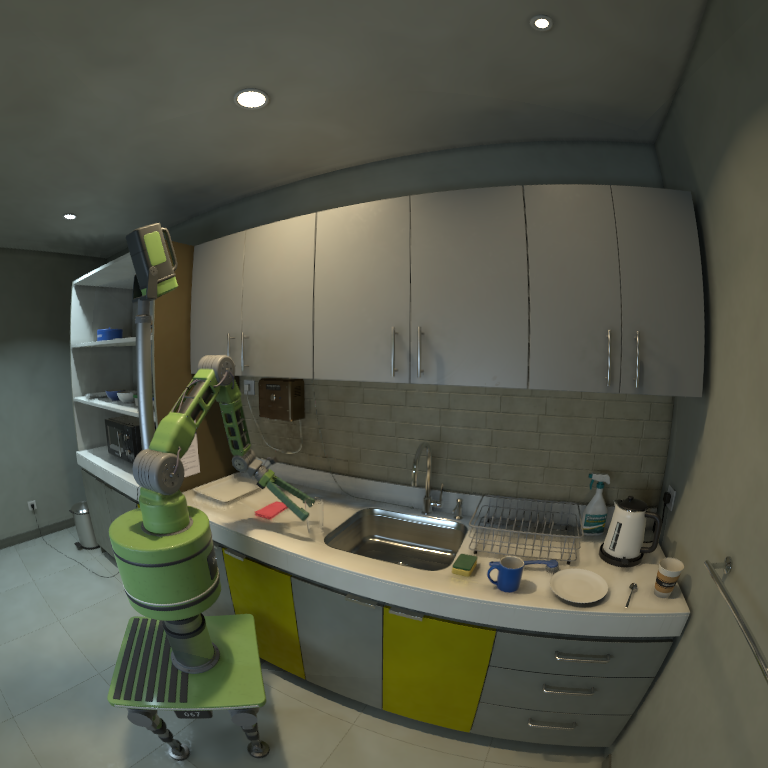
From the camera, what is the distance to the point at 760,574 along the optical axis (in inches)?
17.30

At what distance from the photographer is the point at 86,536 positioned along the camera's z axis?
2264 millimetres

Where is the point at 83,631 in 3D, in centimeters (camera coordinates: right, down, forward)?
(-182.5, 150.3, 138.6)

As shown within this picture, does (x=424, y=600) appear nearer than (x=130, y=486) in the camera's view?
Yes

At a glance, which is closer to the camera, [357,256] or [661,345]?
[661,345]

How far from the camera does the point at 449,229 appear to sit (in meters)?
1.18

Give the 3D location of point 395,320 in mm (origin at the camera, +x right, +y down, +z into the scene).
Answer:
(40, -221, 1288)

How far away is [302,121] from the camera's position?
1258 millimetres

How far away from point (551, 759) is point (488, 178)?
8.387 ft

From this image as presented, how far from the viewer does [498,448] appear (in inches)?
60.51

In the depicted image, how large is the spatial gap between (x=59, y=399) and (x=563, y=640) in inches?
156.21

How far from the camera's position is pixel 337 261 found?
136.4 cm

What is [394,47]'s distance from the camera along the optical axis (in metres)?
0.83

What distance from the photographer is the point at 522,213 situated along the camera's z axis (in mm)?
1073

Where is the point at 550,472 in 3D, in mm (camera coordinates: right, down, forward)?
(706, 375, 1450)

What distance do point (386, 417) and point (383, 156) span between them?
127.9 cm

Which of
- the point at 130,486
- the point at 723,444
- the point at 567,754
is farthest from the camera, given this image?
the point at 130,486

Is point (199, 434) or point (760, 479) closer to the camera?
point (760, 479)

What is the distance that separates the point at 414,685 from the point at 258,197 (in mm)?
2604

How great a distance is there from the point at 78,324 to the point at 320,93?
243.2 cm

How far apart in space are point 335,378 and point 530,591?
1.02m

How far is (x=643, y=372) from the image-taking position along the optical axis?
3.158 feet

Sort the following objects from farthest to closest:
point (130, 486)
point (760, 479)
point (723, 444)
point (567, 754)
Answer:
point (130, 486), point (567, 754), point (723, 444), point (760, 479)
